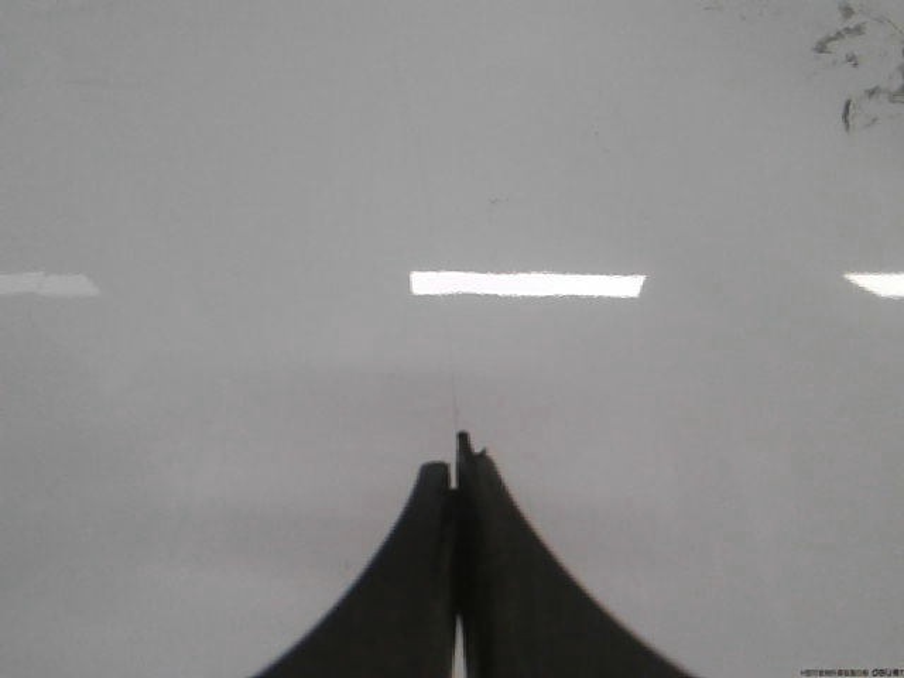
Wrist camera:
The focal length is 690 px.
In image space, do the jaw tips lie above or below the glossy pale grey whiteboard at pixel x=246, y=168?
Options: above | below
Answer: below
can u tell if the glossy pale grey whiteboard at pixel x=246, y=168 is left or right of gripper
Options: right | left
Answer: left
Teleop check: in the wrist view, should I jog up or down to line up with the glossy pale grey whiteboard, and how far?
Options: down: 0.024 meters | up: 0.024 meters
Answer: up: 0.024 meters
